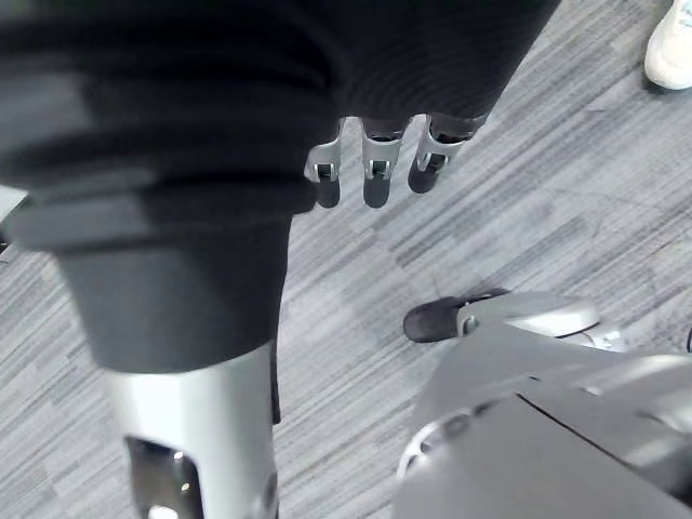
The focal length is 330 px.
The surface at [486, 48] has a depth from the camera of 6.9cm.
The camera sees the surface at [488, 151] at a depth of 57.0cm.
The distance from the camera to the surface at [463, 227] is 56.9cm.
The surface at [289, 447] is farther from the camera than the surface at [245, 430] by 55.3cm.
Seen from the camera, the surface at [486, 216] lies at a depth of 56.0cm.
